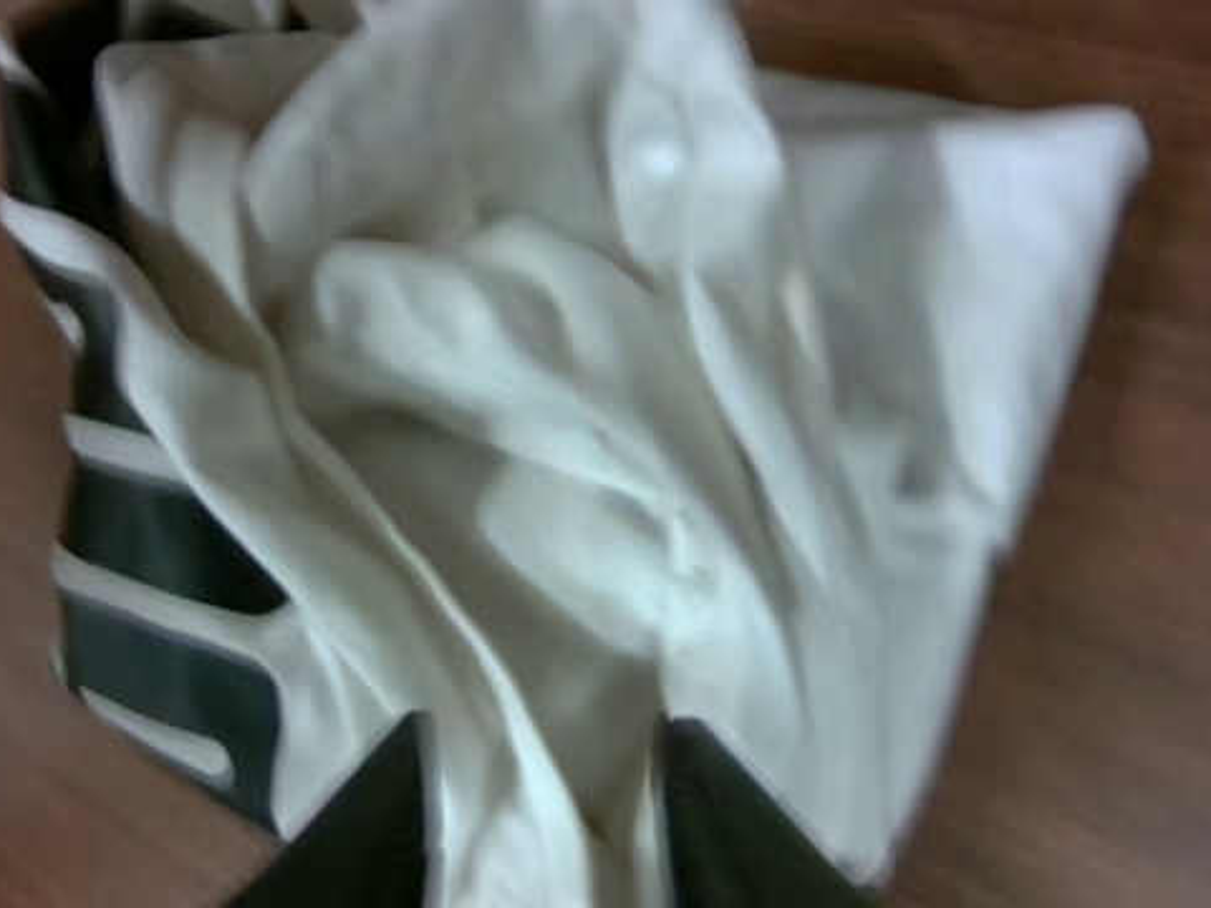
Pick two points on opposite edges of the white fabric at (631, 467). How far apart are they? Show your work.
Actual size: about 14.9 cm
Edges: (123, 336), (992, 561)
Size in pixels = sqrt((992 - 123)^2 + (561 - 336)^2) = 898 px
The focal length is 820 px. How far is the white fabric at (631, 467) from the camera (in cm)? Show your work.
Distance = focal length * actual size / size in pixels = 820 * 14.9 / 898 = 13.6 cm
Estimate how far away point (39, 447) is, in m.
0.28
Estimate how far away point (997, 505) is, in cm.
13.5
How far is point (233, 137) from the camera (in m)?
0.14
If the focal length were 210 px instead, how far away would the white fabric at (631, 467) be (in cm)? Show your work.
Distance = focal length * actual size / size in pixels = 210 * 14.9 / 898 = 3.5 cm
